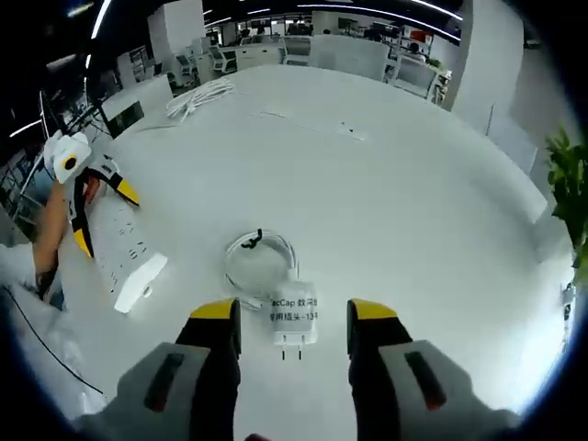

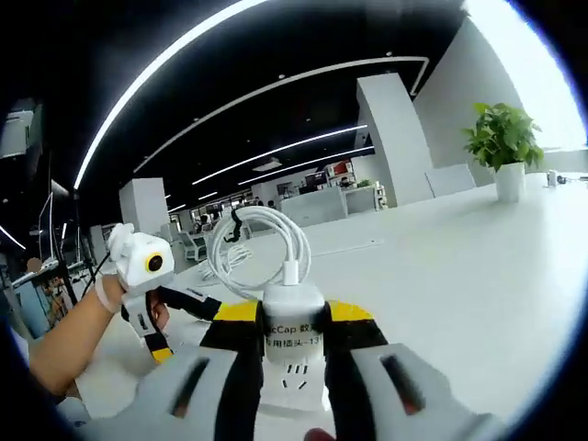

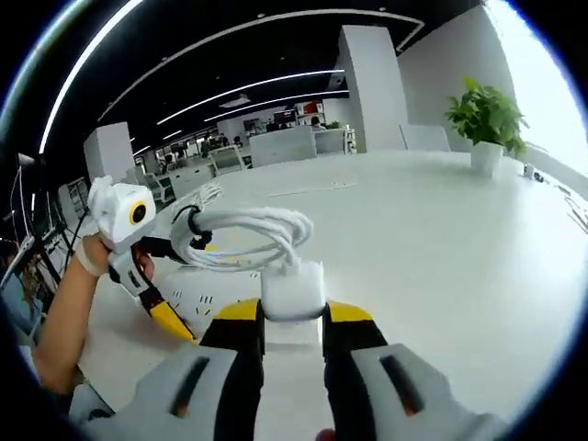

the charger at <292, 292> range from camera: 103 millimetres
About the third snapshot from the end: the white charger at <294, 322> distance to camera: 128 millimetres
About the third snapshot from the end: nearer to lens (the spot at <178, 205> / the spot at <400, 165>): The spot at <178, 205>
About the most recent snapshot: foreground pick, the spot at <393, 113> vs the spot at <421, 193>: The spot at <421, 193>
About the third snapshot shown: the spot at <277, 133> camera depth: 1237 millimetres
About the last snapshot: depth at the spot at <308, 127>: 1186 millimetres
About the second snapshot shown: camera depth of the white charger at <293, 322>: 96 millimetres
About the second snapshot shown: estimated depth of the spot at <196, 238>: 3098 millimetres
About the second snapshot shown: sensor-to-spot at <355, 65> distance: 1973 millimetres
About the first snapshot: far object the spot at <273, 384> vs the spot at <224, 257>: The spot at <224, 257>
